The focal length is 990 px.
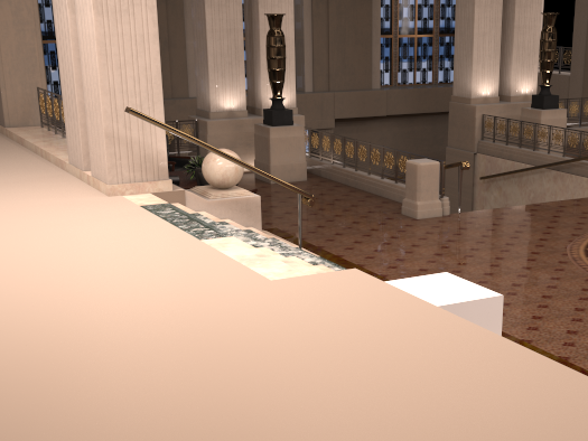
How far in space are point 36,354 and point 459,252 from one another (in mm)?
7382

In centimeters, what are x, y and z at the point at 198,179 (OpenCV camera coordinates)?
(-129, -54, 1397)

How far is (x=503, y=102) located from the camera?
2144cm

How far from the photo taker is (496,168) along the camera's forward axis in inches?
801

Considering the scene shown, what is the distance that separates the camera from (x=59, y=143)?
47.9 feet

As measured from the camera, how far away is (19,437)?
5.04 metres

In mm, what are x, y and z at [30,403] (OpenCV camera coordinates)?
(-1445, 1008, 5478)

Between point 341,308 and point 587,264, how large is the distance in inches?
231

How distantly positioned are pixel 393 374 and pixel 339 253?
6.90 meters

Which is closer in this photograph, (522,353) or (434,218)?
(522,353)

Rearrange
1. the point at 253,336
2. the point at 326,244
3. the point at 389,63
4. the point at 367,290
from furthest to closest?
the point at 389,63 → the point at 326,244 → the point at 367,290 → the point at 253,336

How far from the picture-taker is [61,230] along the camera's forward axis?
973 cm

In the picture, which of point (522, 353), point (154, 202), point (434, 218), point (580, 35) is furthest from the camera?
point (580, 35)

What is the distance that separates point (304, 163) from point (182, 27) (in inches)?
341

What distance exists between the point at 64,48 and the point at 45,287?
520 cm

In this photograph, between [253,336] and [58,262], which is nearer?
[253,336]

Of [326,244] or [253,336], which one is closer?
[253,336]

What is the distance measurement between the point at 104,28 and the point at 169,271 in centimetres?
389

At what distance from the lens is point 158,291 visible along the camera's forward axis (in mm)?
7600

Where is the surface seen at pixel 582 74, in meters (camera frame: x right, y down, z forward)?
(7.23, -3.64, 24.95)

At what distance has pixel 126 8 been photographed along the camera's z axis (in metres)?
11.1

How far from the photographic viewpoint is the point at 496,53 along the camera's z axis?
21.1 metres

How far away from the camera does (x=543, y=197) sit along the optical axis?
62.5 feet
